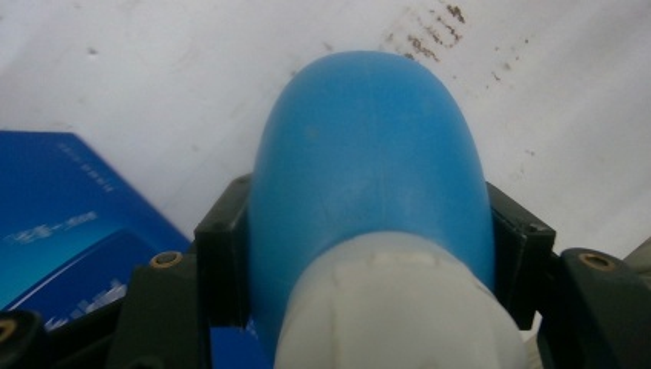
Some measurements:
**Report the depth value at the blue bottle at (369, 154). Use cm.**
7.5 cm

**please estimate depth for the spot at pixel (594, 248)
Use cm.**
26.8 cm

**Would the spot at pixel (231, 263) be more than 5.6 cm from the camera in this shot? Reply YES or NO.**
YES

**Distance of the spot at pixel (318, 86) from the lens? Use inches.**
3.4 in

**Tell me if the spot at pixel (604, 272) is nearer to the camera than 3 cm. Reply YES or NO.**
NO

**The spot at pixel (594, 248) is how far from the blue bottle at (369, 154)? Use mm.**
290 mm

